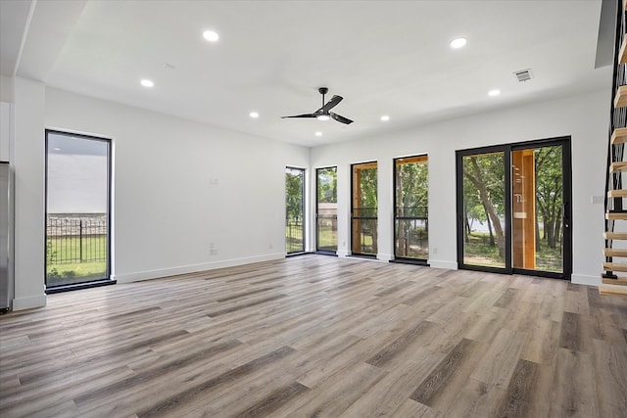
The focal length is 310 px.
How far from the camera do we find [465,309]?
3.61 metres

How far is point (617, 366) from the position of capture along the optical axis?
2281 mm

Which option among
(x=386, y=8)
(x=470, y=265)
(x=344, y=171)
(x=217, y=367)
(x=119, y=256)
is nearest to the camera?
(x=217, y=367)

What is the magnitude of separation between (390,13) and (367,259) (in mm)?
5451

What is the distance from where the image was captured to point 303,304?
382 cm

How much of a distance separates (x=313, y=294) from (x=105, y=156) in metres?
4.06

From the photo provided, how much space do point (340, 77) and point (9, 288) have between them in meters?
4.71

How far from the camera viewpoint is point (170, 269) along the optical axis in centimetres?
565

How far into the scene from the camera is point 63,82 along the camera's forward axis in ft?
14.0

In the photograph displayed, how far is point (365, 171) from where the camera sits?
308 inches

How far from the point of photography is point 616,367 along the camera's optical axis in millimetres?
2270

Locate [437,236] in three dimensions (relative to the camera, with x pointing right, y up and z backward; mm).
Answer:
(2498, -553, -6344)

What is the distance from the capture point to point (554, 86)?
4.52m

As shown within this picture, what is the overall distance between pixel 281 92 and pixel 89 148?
3.21 meters

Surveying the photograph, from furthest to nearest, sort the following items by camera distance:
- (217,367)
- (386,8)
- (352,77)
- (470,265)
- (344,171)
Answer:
(344,171) → (470,265) → (352,77) → (386,8) → (217,367)

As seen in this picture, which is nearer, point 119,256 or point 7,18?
point 7,18

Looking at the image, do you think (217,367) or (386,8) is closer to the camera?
(217,367)

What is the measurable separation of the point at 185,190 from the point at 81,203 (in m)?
1.60

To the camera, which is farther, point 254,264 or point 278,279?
point 254,264

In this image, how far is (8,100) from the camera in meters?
3.79

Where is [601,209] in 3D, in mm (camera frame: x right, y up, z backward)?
(4315, 0, -4723)

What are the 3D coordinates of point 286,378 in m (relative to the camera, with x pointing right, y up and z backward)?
(-0.18, -1.16, -2.15)

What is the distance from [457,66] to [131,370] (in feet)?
14.8
